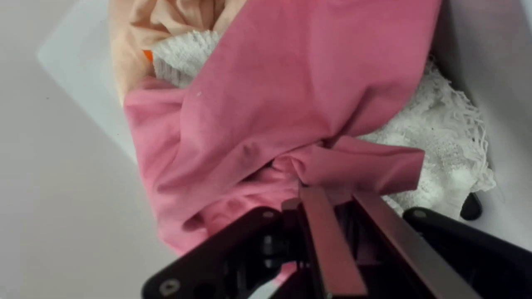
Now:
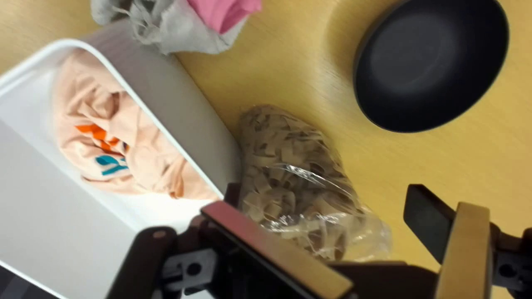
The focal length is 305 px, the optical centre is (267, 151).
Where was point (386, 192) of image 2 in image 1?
out of view
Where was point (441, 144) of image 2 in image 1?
out of view
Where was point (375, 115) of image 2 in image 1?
out of view
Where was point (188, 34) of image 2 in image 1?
out of view
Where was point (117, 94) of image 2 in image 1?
out of view
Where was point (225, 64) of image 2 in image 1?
out of view
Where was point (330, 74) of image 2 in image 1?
out of view
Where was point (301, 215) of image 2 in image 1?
out of view
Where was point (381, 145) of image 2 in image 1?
out of view
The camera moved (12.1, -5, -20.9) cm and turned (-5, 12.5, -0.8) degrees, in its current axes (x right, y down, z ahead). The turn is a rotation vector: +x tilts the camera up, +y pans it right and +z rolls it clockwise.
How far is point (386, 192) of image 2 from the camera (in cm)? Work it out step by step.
Same point in image 1: out of view, so can't triangulate
Depth by eye ≈ 54.7 cm
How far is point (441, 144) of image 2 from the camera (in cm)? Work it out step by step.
Same point in image 1: out of view, so can't triangulate
Depth by eye ≈ 48.9 cm
